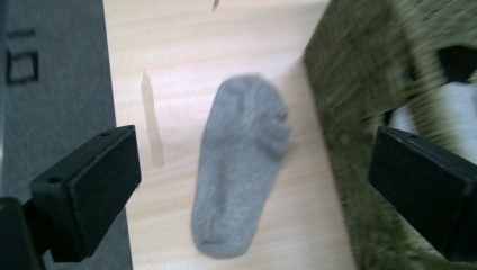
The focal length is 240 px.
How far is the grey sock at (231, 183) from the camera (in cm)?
20.8
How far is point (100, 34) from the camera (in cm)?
92.0
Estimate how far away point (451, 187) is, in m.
0.063
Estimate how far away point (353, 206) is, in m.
0.188
